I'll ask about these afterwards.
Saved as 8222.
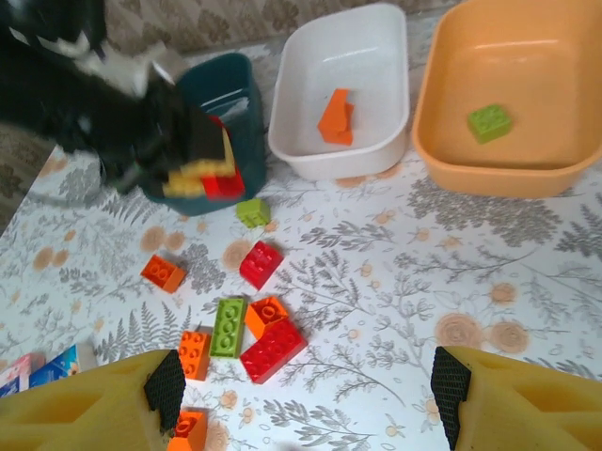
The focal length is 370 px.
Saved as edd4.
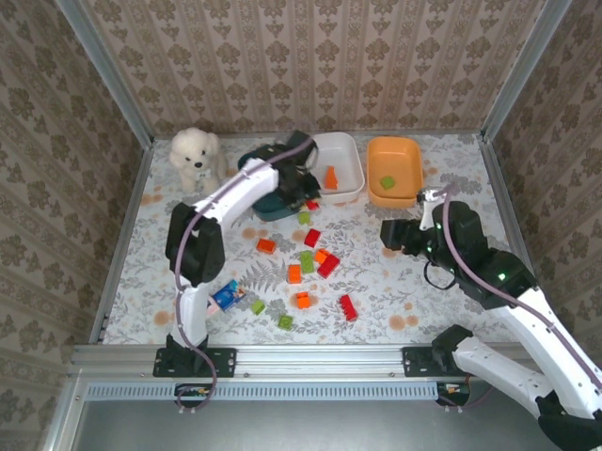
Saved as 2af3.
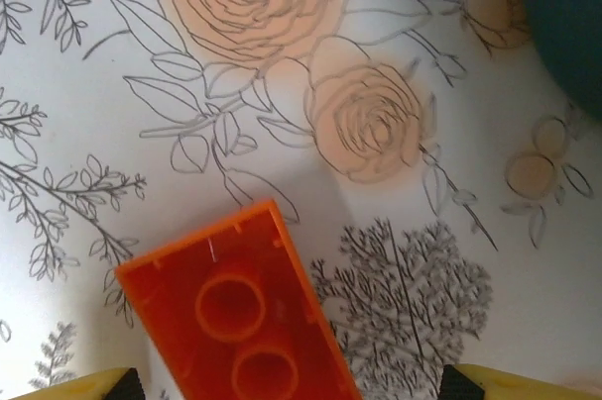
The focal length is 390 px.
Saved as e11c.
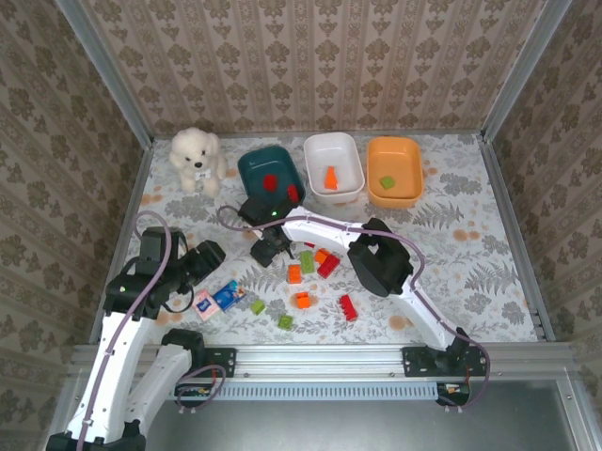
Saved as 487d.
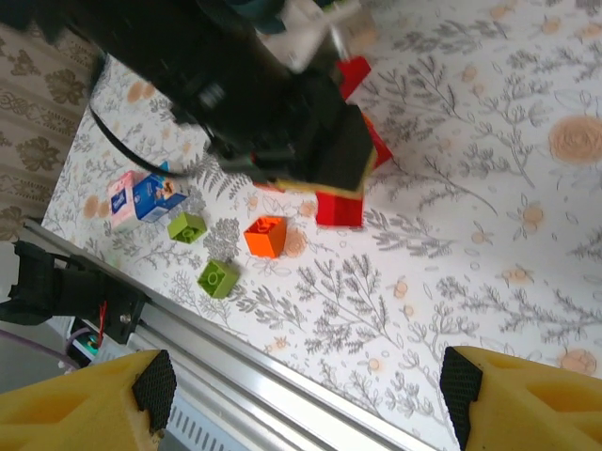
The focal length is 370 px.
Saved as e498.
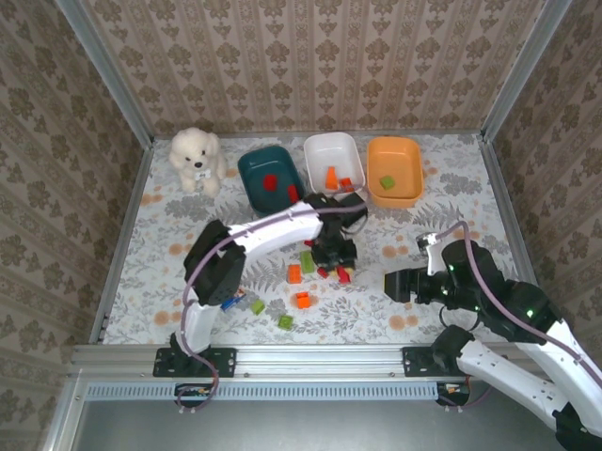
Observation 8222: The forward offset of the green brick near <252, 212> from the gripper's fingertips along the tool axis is 33 centimetres.
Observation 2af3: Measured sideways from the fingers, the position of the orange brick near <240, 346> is 1 centimetre left.
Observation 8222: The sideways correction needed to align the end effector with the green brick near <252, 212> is 6 centimetres left.
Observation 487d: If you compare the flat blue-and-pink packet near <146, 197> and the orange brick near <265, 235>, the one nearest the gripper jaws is the orange brick.
